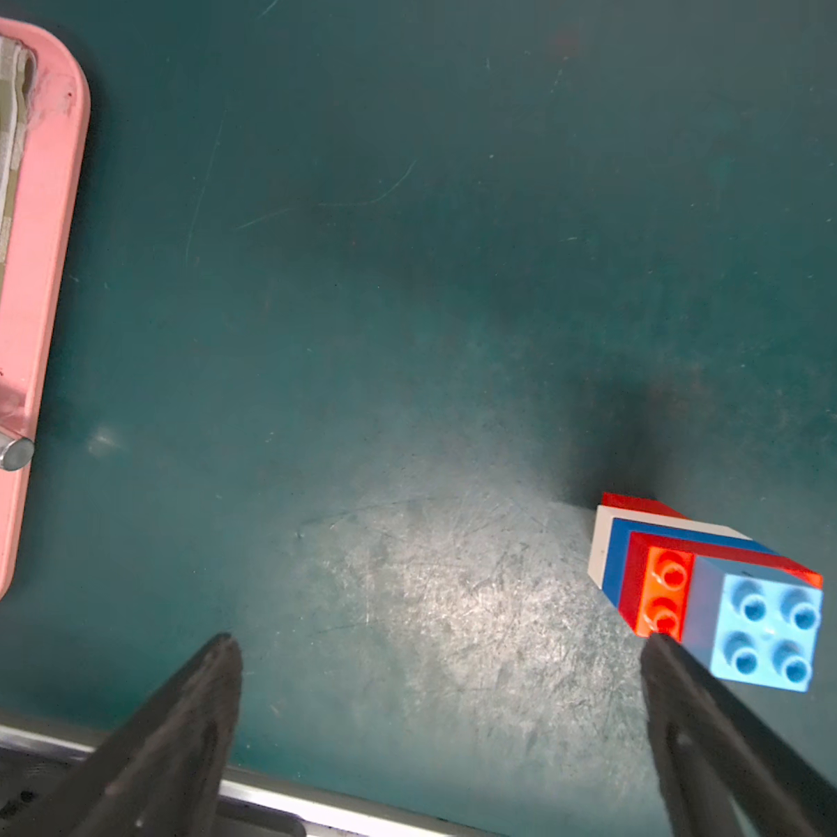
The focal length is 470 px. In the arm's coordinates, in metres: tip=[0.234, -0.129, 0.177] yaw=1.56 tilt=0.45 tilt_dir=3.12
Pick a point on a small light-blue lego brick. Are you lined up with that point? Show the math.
Small light-blue lego brick: pixel (754, 612)
Spot straight below the gripper: (439, 499)
Error right in the picture: about 0.100 m
Error up in the picture: about -0.012 m
Picture right, in the arm's axes = (cos(yaw), sin(yaw)) = (cos(1.56), sin(1.56)) = (0.011, 1.000)
Picture up, in the arm's axes = (-sin(yaw), cos(yaw)) = (-1.000, 0.011)
Move = error right * picture right + error up * picture up = 0.100 * (0.011, 1.000) + (-0.012) * (-1.000, 0.011) = (0.013, 0.100) m
New position = tip + move = (0.234, -0.129) + (0.013, 0.100) = (0.247, -0.029) m
Length of the move = sqrt(0.013^2 + 0.100^2) = 0.101 m
Lined up (within 0.02 m)? 0.101 >= 0.02, so no
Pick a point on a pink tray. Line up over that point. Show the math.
Pink tray: pixel (61, 100)
Spot straight below the gripper: (439, 499)
Error right in the picture: about -0.202 m
Error up in the picture: about 0.204 m
Picture right, in the arm's axes = (cos(yaw), sin(yaw)) = (cos(1.56), sin(1.56)) = (0.011, 1.000)
Picture up, in the arm's axes = (-sin(yaw), cos(yaw)) = (-1.000, 0.011)
Move = error right * picture right + error up * picture up = -0.202 * (0.011, 1.000) + 0.204 * (-1.000, 0.011) = (-0.206, -0.200) m
New position = tip + move = (0.234, -0.129) + (-0.206, -0.200) = (0.028, -0.329) m
Length of the move = sqrt((-0.206)^2 + (-0.200)^2) = 0.287 m
Lined up to begin with (within 0.02 m)? 0.287 >= 0.02, so no
